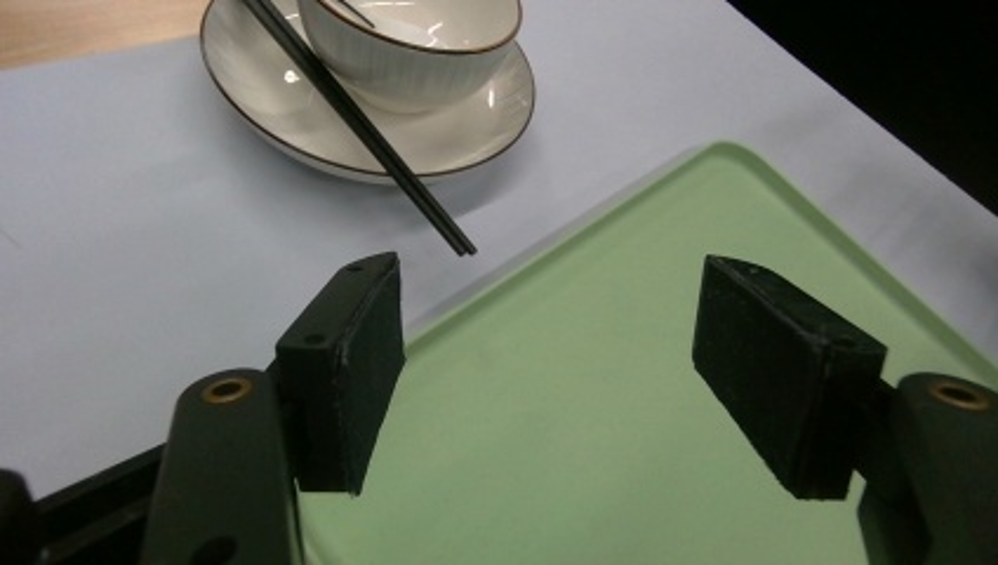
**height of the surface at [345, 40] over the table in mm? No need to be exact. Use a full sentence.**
Measured up from the table, the surface at [345, 40] is at 61 millimetres.

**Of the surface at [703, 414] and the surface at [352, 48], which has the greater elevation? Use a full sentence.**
The one that's higher is the surface at [352, 48].

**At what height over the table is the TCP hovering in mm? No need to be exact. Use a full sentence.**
The fingertips are 128 millimetres off the table.

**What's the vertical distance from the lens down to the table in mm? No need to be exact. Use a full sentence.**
The camera is 218 millimetres above the table.

